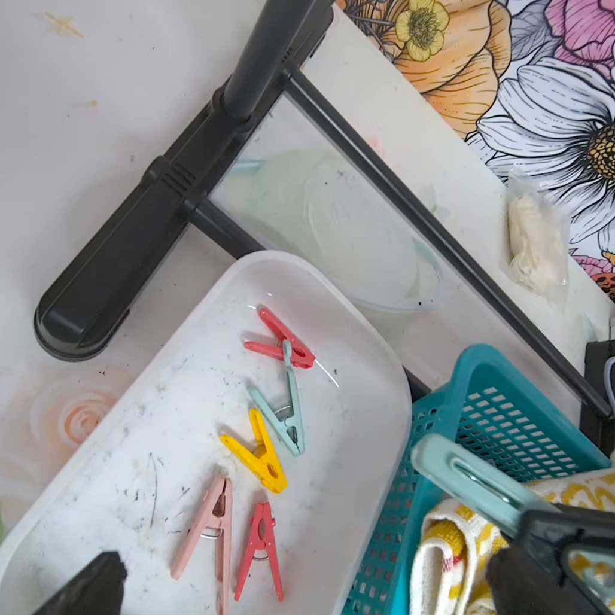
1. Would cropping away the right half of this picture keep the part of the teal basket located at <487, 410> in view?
no
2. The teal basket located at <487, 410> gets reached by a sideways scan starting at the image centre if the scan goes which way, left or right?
right
